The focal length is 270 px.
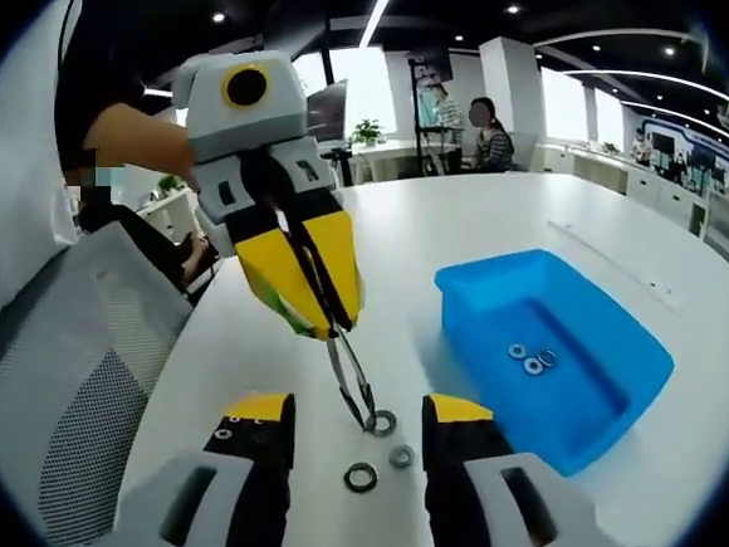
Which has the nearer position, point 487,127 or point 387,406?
point 387,406

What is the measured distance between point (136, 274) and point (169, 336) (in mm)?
84

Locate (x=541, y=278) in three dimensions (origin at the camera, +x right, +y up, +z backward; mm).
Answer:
(164, -4, -207)

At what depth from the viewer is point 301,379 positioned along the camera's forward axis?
18.6 cm

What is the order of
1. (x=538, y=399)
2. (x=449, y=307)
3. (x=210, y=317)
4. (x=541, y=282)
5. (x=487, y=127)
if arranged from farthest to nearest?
(x=487, y=127) > (x=210, y=317) > (x=541, y=282) > (x=449, y=307) > (x=538, y=399)

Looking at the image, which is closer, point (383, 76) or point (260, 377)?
point (260, 377)

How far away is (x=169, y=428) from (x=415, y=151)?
7.599 ft

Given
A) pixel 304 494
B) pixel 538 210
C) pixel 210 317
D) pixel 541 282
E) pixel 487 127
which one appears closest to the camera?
pixel 304 494

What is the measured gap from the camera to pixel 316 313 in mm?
85

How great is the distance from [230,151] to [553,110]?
18.249ft

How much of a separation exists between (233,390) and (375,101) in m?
4.55

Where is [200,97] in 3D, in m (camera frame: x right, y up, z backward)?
(-0.091, 0.099, -0.103)

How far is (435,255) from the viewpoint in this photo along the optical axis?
0.33 meters

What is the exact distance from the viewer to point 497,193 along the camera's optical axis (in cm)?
57.0

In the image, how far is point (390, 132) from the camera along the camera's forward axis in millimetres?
3949

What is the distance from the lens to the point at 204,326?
0.831 ft

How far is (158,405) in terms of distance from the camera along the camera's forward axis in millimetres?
157

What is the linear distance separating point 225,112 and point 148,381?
26.2cm

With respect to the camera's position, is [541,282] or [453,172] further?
[453,172]

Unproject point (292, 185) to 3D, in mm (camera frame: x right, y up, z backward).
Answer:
(-36, 45, -126)

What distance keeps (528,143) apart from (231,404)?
242.9 cm

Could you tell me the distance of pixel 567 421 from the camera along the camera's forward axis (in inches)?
4.44

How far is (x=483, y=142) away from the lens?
1894 millimetres
